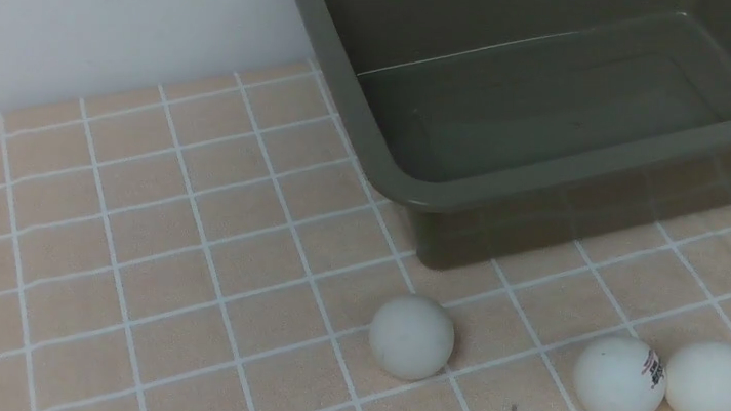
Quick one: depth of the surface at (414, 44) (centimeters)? about 59.4 centimeters
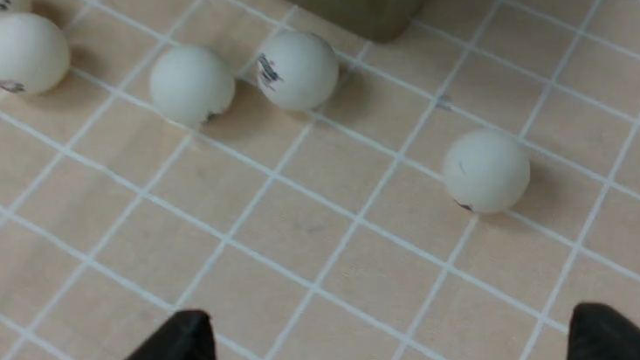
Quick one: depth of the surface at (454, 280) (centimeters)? about 36.0 centimeters
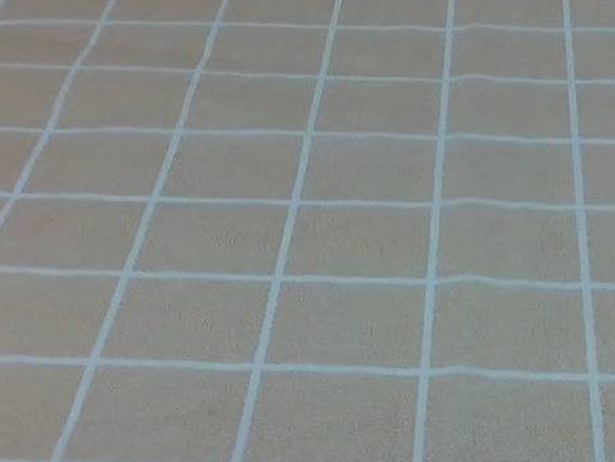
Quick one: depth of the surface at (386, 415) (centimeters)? about 31.6 centimeters
